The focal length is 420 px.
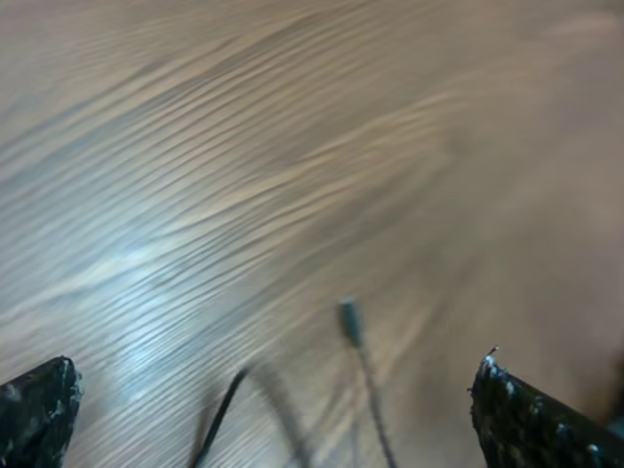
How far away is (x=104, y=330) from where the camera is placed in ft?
0.819

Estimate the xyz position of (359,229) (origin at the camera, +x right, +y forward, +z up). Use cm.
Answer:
(3.9, 36.2, 0.4)

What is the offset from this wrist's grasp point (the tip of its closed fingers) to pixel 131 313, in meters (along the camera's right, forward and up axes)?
(-0.106, 0.165, -0.017)

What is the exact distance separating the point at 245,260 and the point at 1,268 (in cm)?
15.1

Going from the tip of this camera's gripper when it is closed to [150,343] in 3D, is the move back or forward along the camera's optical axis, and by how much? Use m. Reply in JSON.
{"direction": "forward", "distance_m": 0.165}

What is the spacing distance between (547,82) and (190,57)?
477 mm

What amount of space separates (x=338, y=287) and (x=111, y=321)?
168mm

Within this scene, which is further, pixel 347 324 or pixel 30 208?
pixel 347 324

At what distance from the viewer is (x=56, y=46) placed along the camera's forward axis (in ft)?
0.930

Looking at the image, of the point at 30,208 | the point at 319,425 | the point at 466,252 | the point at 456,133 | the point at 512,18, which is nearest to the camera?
the point at 30,208

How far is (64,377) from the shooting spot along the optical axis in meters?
0.085

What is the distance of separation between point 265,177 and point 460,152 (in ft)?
0.748

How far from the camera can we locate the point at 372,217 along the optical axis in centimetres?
37.2

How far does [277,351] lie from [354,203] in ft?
0.468

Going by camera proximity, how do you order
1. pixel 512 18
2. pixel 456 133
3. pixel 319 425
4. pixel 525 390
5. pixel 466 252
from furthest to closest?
pixel 512 18 > pixel 456 133 > pixel 466 252 > pixel 319 425 > pixel 525 390

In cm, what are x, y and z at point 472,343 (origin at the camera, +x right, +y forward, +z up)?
(14.2, 38.5, -9.8)

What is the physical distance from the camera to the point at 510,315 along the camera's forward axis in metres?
0.418

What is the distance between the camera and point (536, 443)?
0.253 feet

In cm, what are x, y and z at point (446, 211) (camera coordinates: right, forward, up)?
(12.9, 41.7, 2.2)

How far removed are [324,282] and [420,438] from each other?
0.468 ft

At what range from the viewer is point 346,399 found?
12.32 inches

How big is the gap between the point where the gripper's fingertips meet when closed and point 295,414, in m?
0.217

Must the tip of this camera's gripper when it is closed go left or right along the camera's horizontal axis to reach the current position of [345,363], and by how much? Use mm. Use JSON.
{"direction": "right", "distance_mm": 32}

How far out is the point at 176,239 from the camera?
286mm

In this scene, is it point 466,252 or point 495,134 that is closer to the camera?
point 466,252

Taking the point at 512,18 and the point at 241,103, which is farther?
the point at 512,18

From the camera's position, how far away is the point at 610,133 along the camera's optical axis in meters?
0.611
